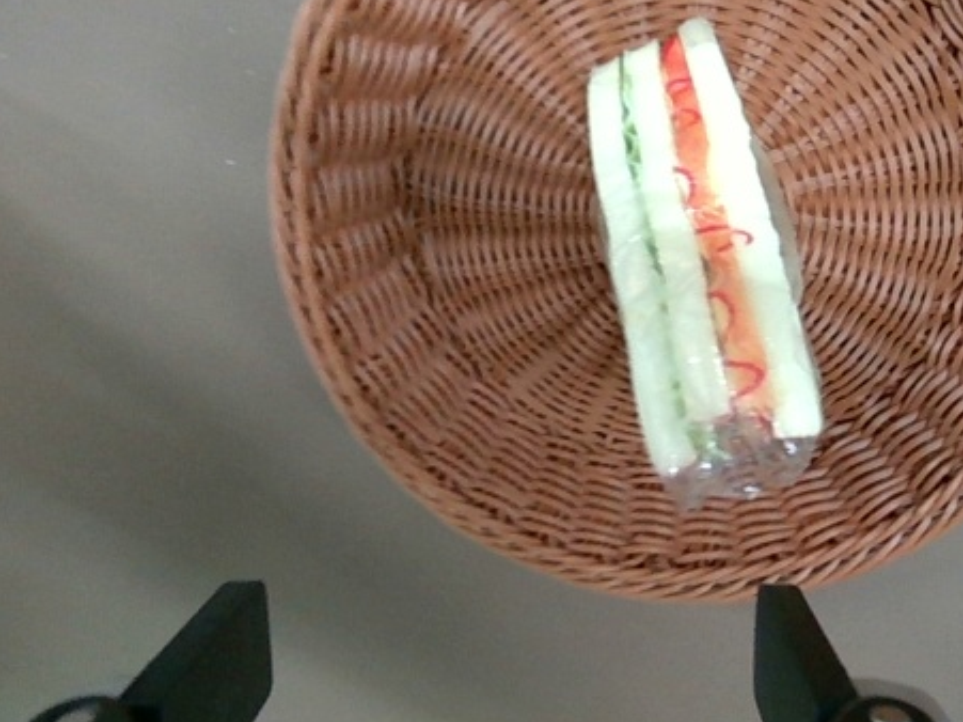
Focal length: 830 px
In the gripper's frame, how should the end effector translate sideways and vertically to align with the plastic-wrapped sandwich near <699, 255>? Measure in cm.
right 4.8 centimetres and up 6.1 centimetres
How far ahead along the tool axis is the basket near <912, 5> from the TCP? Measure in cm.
approx. 15.0 centimetres
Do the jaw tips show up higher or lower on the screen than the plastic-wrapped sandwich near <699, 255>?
lower
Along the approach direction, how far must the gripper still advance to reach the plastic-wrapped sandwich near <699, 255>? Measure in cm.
approx. 9.0 centimetres
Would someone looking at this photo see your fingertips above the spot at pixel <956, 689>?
yes
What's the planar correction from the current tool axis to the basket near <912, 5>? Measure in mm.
right 129 millimetres and up 144 millimetres
